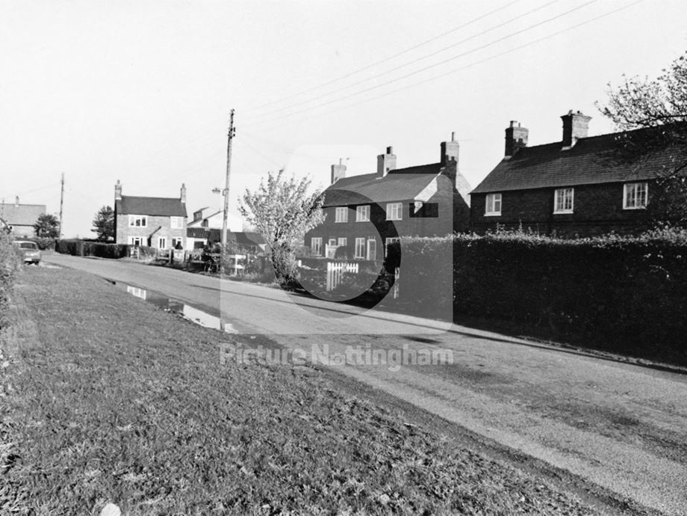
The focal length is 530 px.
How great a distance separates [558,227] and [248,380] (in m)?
30.3

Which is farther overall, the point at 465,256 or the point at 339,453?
the point at 465,256

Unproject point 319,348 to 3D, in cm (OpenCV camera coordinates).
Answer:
(-46, 175, 1021)

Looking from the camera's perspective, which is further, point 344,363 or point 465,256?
point 465,256

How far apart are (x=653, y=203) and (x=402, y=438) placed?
92.4 feet

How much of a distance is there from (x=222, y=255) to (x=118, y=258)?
104ft

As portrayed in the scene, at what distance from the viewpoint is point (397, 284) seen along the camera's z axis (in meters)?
19.7

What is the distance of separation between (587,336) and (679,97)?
20.6 ft

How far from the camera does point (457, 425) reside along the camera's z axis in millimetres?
6056

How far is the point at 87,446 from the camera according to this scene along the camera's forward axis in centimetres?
434

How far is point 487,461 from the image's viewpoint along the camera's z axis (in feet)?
16.0

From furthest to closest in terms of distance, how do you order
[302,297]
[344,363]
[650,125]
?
[302,297] > [650,125] > [344,363]

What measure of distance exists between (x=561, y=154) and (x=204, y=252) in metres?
25.3

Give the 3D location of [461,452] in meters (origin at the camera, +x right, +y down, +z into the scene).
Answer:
(1.11, 1.84, 5.02)

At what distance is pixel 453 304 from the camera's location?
18.0 metres

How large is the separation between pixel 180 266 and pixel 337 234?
16.3 m

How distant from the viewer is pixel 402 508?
376cm

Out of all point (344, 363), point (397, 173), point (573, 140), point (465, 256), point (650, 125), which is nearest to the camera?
point (344, 363)

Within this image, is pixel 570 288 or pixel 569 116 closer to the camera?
pixel 570 288

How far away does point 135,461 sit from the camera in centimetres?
417

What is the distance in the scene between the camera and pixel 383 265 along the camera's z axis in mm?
20741

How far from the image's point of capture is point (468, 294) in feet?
57.6

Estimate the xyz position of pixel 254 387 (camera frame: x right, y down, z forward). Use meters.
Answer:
(-1.13, 1.63, 6.65)
